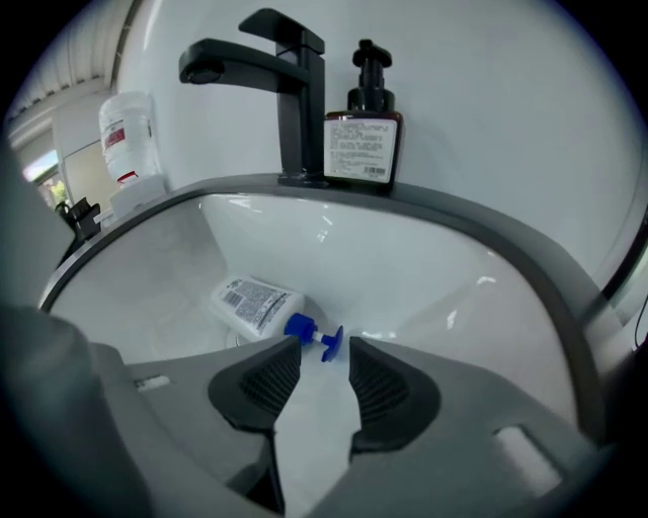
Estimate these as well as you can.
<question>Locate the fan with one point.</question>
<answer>no fan visible</answer>
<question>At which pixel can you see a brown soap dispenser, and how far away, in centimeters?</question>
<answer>(362,142), 10 cm</answer>
